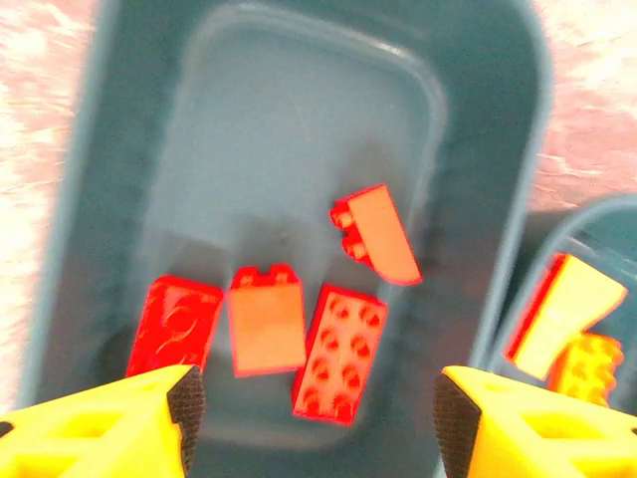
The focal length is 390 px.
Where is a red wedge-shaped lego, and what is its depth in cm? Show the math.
Pixel: (266, 303)
Endpoints: (263, 275), (271, 373)
Apparent size = sqrt((271 - 263)^2 + (373 - 275)^2) = 98 px
Physical size: about 4.4 cm
Distance = focal length * physical size / apparent size = 390 * 4.4 / 98 = 17.5 cm
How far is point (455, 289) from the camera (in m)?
0.174
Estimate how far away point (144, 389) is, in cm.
7.6
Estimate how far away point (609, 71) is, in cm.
22.9
